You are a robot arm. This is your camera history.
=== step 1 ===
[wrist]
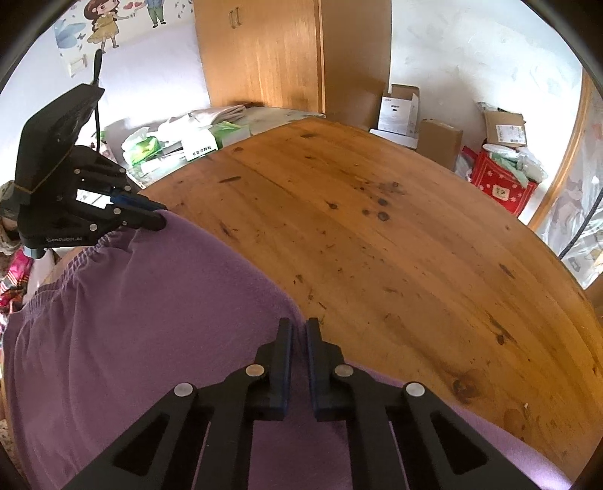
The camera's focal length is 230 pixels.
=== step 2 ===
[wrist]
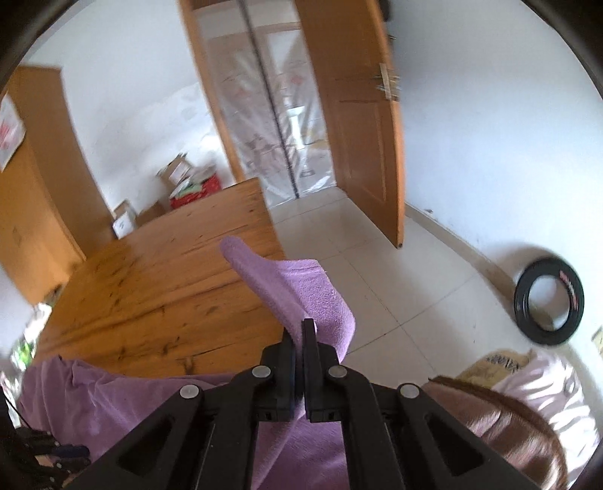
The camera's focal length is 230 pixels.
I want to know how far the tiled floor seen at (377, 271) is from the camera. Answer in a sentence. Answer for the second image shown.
The tiled floor seen at (377, 271) sits about 1.161 meters away.
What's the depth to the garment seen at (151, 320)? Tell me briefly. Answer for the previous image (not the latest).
0.129 meters or so.
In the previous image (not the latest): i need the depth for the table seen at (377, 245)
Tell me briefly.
Close to 0.167 meters.
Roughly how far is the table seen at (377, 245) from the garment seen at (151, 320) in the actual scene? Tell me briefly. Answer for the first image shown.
Approximately 0.171 meters.
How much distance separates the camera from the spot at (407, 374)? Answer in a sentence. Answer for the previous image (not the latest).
I'd estimate 0.110 meters.
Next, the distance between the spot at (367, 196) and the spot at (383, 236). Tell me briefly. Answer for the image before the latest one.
About 0.051 meters, straight-line.
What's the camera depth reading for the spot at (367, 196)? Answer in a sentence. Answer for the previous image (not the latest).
That's 0.203 meters.
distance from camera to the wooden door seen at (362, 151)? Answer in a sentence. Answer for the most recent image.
I'd estimate 1.241 meters.
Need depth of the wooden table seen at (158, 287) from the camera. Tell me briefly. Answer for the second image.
Depth: 0.330 meters.
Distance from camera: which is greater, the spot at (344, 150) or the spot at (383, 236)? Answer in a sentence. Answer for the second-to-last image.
It would be the spot at (344, 150).
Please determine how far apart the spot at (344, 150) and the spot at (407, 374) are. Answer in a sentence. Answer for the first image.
It's about 0.255 meters.
